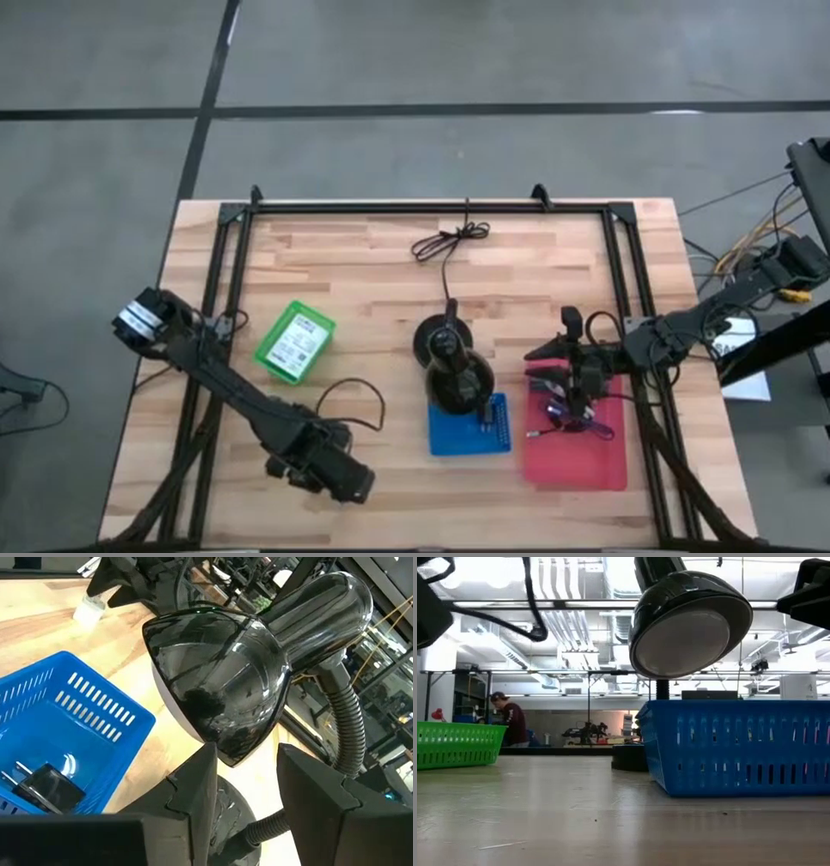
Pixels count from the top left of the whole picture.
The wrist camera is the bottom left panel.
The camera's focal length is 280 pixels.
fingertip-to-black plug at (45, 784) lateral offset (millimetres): left by 156
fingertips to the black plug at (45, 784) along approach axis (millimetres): 91
